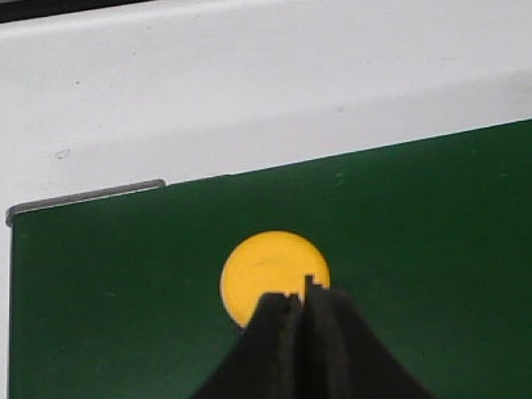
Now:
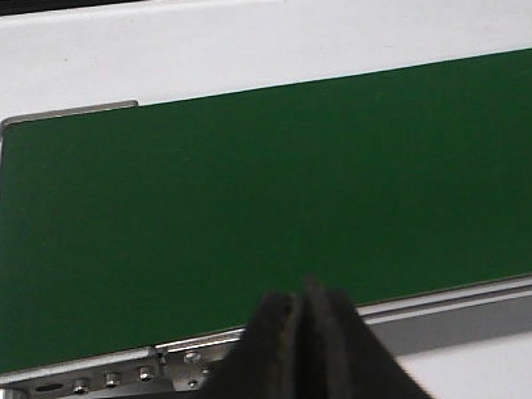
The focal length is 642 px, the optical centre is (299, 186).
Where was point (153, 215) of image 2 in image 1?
[188, 338]
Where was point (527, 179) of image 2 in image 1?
out of view
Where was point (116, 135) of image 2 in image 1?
[141, 227]
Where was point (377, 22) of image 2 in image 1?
[432, 26]
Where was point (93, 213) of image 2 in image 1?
[121, 334]
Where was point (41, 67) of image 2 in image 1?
[50, 93]
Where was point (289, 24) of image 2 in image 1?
[330, 29]
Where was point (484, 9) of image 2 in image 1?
out of view
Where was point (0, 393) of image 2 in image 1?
out of view
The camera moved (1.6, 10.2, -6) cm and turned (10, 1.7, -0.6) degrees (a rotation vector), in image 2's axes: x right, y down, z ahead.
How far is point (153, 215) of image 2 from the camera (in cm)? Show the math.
Match in image 1: (188, 338)
Lens distortion: small
Without the rotation = (188, 338) rotated by (-10, -1.7, 0.6) degrees = (159, 463)
Parallax in y = 463 - 215 = 248 px
Pixels from centre = 463 - 186 = 277 px
Depth = (focal length * move down - pixels from centre * move ahead) / parallax = (642 * 10.2 - 277 * (-6)) / 248 = (6548.4 - (-1662)) / 248 = 8210.4 / 248 = 33.1 cm
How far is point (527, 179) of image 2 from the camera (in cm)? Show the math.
Match in image 1: out of view, so can't triangulate
Depth by eye: about 34.2 cm
